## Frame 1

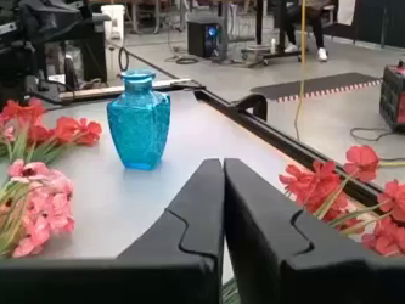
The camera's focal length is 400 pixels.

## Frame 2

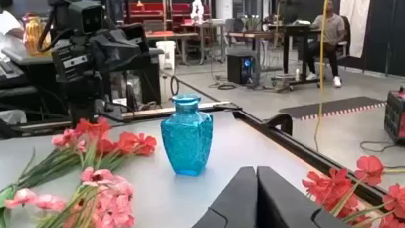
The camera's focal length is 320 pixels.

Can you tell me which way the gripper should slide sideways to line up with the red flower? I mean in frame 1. Right.
